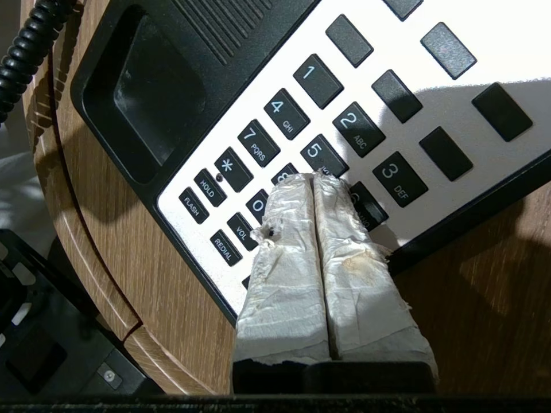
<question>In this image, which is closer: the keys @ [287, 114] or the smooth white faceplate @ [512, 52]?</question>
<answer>It's the smooth white faceplate.</answer>
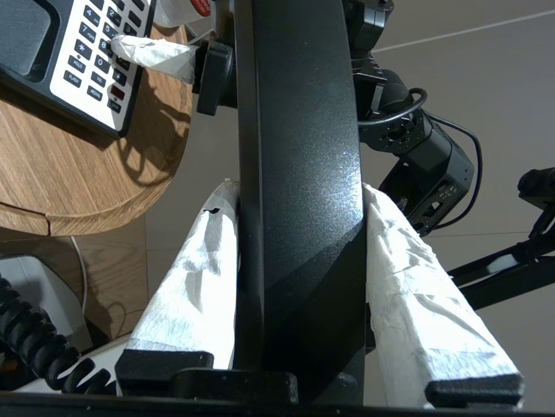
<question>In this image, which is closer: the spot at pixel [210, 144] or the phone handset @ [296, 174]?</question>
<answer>It's the phone handset @ [296, 174].</answer>
